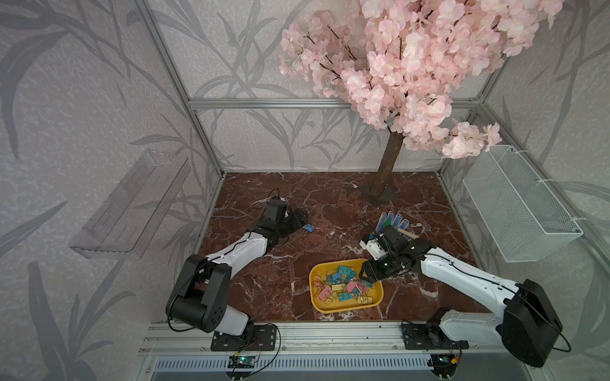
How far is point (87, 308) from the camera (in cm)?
57.3
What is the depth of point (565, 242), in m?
0.614
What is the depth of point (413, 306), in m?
0.821
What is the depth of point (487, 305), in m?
0.464
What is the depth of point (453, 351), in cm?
72.6
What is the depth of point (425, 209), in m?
1.082
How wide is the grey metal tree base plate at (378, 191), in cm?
11.5
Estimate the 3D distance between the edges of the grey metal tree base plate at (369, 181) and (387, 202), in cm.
13.4
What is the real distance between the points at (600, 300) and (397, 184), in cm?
74.0
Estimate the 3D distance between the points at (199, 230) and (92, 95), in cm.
63.8
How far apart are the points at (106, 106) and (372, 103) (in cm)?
69.7
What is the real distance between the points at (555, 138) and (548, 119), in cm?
6.6
